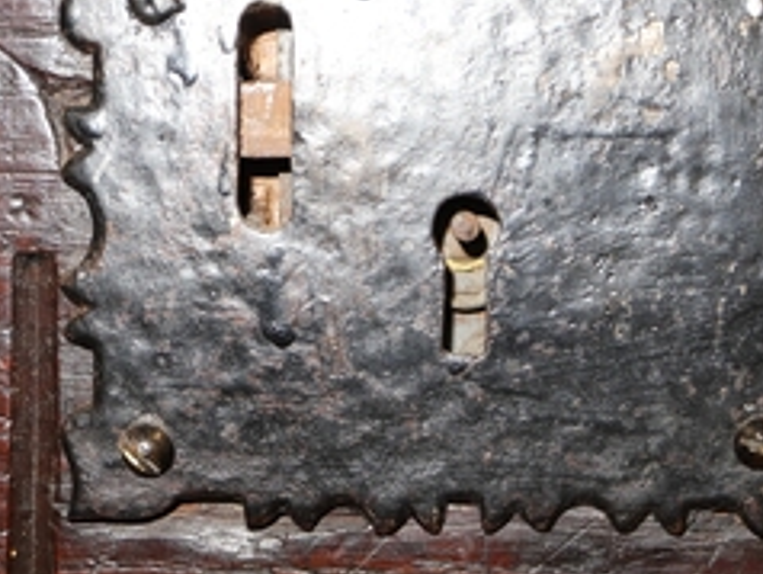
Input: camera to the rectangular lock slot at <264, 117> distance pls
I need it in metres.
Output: Approx. 0.38 metres.
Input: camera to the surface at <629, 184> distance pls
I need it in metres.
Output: Approx. 0.37 metres.
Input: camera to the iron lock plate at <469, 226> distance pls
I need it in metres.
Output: Approx. 0.38 metres.
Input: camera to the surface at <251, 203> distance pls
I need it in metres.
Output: Approx. 0.38 metres.
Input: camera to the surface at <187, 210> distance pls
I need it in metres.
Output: Approx. 0.37 metres.
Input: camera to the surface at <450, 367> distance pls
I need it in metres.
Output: Approx. 0.38 metres.
